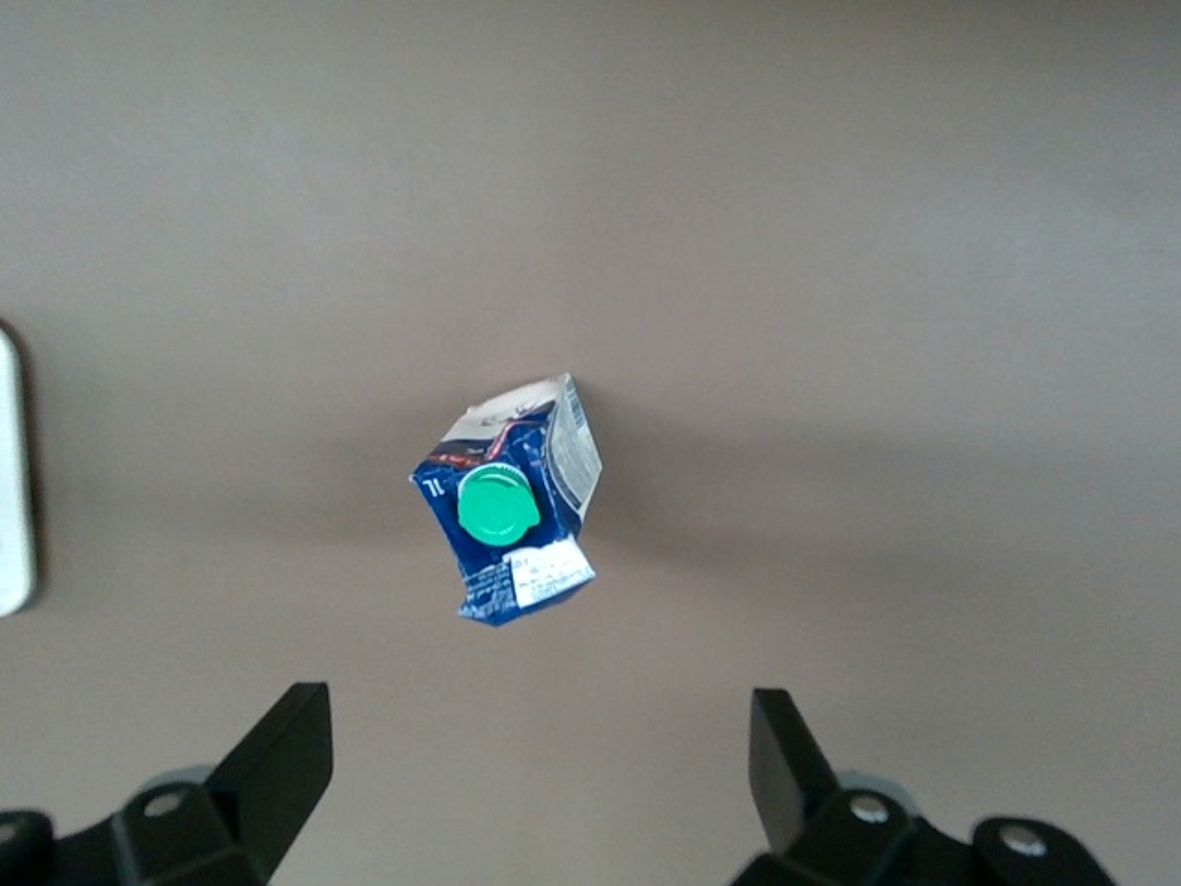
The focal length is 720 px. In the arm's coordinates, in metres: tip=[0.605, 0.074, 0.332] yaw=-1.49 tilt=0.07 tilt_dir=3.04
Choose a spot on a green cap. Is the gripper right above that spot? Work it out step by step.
Green cap: pixel (499, 508)
Where the gripper would land: (572, 512)
Error right in the picture ≈ -0.029 m
Error up in the picture ≈ 0.008 m
Picture right, in the arm's axes = (cos(yaw), sin(yaw)) = (cos(-1.49), sin(-1.49)) = (0.081, -0.997)
Picture up, in the arm's axes = (-sin(yaw), cos(yaw)) = (0.997, 0.081)
Move = error right × picture right + error up × picture up = -0.029 × (0.081, -0.997) + 0.008 × (0.997, 0.081) = (0.006, 0.030) m
Target = tip + move = (0.605, 0.074) + (0.006, 0.030) = (0.611, 0.104) m
Distance to move = √(0.006² + 0.030²) = 0.031 m
Lined up (within 0.02 m)? 0.031 ≥ 0.02, so no
